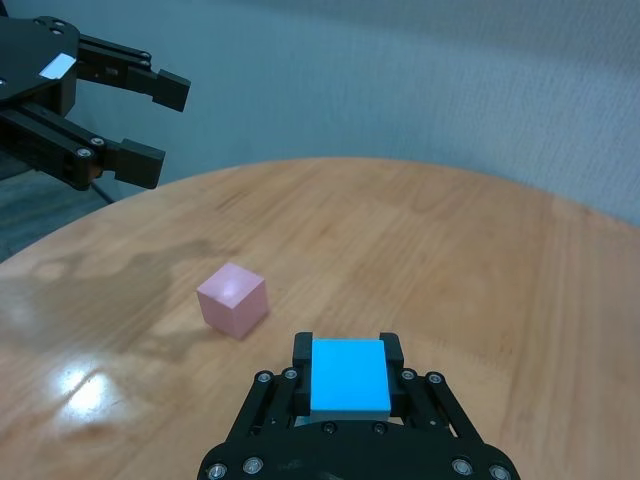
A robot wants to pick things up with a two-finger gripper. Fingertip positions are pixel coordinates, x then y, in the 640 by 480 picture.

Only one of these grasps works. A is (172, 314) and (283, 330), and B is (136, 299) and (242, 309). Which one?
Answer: A

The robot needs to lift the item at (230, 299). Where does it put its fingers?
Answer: [[192, 329], [276, 294]]

